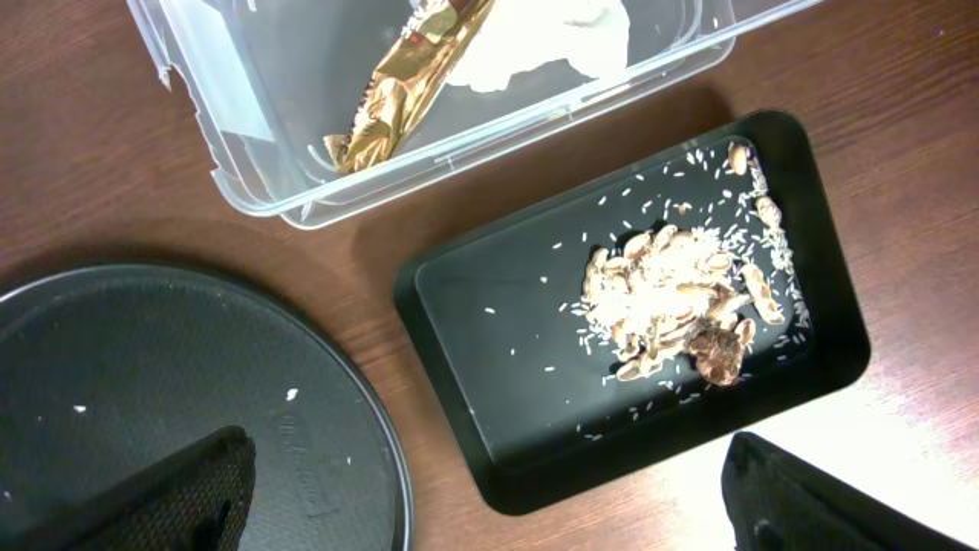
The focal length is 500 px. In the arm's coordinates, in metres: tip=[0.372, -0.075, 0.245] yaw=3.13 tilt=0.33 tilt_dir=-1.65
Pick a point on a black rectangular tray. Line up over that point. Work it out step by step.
Black rectangular tray: at (531, 412)
Spot straight below the gripper: (479, 287)
Error right in the picture ≈ 0.038 m
Error up in the picture ≈ -0.091 m
Picture right, in the arm's axes = (cos(yaw), sin(yaw)) = (cos(3.13), sin(3.13)) = (-1.000, 0.012)
Picture up, in the arm's axes = (-sin(yaw), cos(yaw)) = (-0.012, -1.000)
Move = error right × picture right + error up × picture up = 0.038 × (-1.000, 0.012) + (-0.091) × (-0.012, -1.000) = (-0.037, 0.091) m
Target = tip + move = (0.372, -0.075) + (-0.037, 0.091) = (0.335, 0.016) m
Distance to move = √((-0.037)² + 0.091²) = 0.098 m
Lined up already (within 0.02 m)? 0.098 ≥ 0.02, so no
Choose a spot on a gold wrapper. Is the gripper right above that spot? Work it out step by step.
Gold wrapper: at (422, 55)
Spot straight below the gripper: (479, 287)
Error right in the picture ≈ -0.033 m
Error up in the picture ≈ 0.139 m
Picture right, in the arm's axes = (cos(yaw), sin(yaw)) = (cos(3.13), sin(3.13)) = (-1.000, 0.012)
Picture up, in the arm's axes = (-sin(yaw), cos(yaw)) = (-0.012, -1.000)
Move = error right × picture right + error up × picture up = -0.033 × (-1.000, 0.012) + 0.139 × (-0.012, -1.000) = (0.031, -0.139) m
Target = tip + move = (0.372, -0.075) + (0.031, -0.139) = (0.403, -0.214) m
Distance to move = √(0.031² + (-0.139)²) = 0.142 m
Lined up (within 0.02 m)? 0.142 ≥ 0.02, so no
